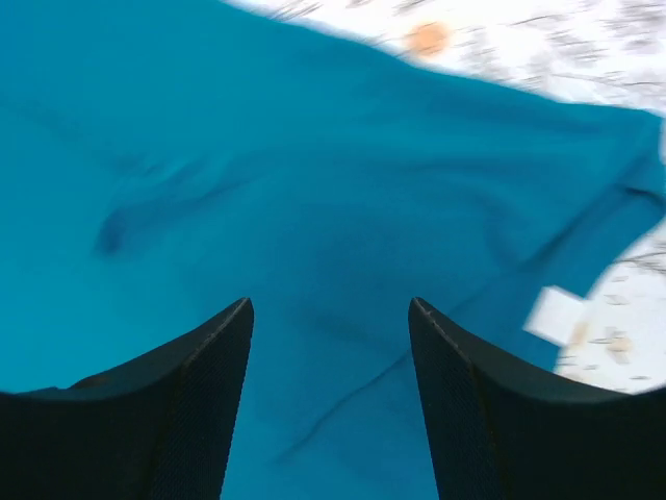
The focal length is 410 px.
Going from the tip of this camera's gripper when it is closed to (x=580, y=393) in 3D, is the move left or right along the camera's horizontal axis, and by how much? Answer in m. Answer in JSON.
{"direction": "right", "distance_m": 0.042}

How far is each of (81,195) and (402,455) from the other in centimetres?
23.7

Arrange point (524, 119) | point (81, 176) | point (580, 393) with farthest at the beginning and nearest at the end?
1. point (81, 176)
2. point (524, 119)
3. point (580, 393)

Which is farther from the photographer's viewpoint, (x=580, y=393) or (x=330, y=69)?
(x=330, y=69)

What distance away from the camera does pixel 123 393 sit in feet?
0.21

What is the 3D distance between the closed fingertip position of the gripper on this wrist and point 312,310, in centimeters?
7.7

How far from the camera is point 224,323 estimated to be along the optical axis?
0.12 metres

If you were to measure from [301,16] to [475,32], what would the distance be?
9.6 cm

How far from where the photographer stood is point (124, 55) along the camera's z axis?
232mm

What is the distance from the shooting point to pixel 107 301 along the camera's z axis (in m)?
0.24

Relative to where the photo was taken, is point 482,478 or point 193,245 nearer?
point 482,478

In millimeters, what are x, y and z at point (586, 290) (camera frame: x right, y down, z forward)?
(134, 19, 215)

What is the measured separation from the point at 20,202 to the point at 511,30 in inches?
11.76

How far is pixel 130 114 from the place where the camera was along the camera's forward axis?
0.23m

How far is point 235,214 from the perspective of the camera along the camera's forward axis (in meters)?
0.23

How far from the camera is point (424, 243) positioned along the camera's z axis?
21.9 centimetres

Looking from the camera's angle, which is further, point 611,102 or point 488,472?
point 611,102

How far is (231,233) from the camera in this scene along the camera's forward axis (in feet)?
0.74

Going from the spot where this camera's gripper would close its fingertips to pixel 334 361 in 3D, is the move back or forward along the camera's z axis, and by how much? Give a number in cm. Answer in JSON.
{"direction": "forward", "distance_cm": 7.5}

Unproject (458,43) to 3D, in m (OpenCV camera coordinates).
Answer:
(0.068, -0.115, 0.220)

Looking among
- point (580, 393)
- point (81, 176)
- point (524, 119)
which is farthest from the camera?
point (81, 176)

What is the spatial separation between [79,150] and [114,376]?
0.685ft

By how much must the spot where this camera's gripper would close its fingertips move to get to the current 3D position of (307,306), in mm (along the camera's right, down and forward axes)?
(-13, 9, 76)

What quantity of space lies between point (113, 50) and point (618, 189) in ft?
0.94

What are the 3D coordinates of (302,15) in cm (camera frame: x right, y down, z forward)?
(-1.7, -13.5, 22.8)

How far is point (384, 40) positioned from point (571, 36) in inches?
3.89

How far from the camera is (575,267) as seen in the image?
0.21 metres
